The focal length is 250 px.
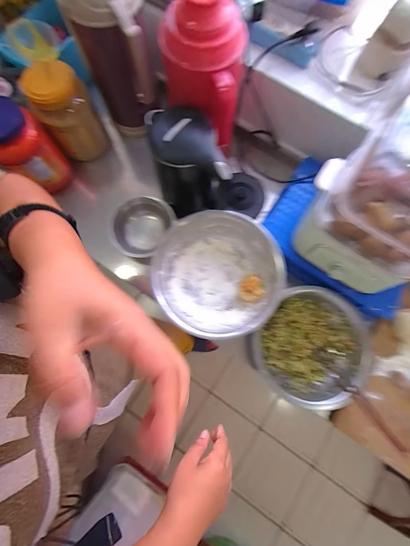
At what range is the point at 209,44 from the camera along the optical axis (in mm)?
436

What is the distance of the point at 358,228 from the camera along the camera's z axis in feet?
1.50

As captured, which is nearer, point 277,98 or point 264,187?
point 277,98

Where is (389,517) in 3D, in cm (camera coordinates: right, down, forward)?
(89.2, 118.2, 122.2)

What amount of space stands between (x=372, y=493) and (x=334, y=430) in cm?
36.0

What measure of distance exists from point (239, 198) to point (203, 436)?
0.56 metres

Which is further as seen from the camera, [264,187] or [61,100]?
[264,187]

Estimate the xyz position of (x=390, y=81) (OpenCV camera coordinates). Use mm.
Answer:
(396, -410, 540)

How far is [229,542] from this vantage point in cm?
114.2

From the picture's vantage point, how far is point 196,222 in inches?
24.65

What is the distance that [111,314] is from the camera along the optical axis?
157 mm

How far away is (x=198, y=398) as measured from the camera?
52.35 inches

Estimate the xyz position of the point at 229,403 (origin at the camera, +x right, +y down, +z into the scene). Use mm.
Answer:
(129, 676, 1312)

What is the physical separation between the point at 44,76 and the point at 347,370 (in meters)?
0.98

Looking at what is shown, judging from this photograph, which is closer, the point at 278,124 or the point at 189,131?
the point at 189,131

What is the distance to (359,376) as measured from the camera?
22.84 inches

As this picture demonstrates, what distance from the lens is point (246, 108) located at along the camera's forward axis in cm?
65.1

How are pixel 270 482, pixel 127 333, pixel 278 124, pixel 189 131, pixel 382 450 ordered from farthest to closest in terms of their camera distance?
1. pixel 270 482
2. pixel 278 124
3. pixel 382 450
4. pixel 189 131
5. pixel 127 333

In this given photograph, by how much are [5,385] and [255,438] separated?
1.35 m

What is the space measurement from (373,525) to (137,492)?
1.19 meters

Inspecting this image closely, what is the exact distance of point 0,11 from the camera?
769 millimetres

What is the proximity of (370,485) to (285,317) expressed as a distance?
130.4cm

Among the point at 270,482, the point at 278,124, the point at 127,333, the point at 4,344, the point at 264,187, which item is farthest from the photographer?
the point at 270,482
